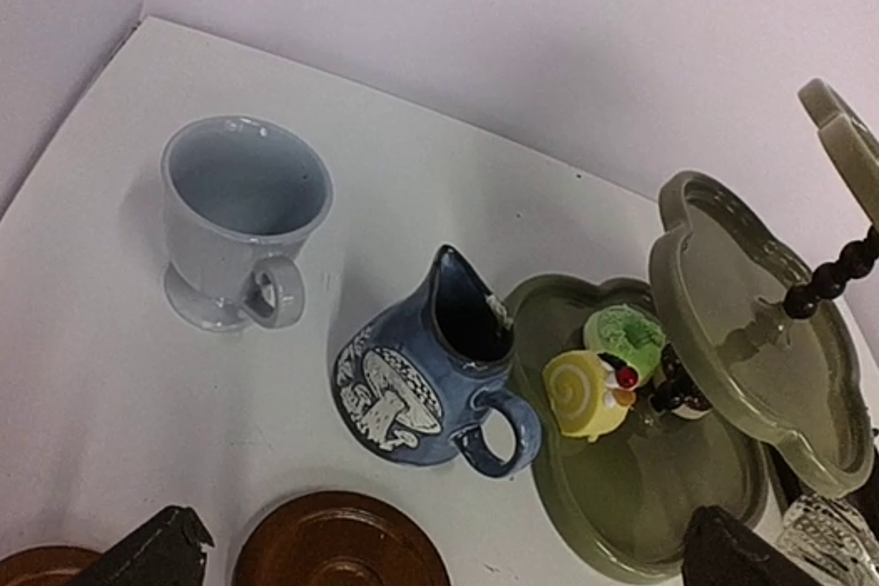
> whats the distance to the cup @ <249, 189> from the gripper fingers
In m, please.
0.253m
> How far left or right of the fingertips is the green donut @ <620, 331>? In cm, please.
Right 13.2cm
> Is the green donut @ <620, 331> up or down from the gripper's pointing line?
Down
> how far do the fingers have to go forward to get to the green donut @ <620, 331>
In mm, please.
291mm
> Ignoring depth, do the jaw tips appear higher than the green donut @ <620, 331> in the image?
No
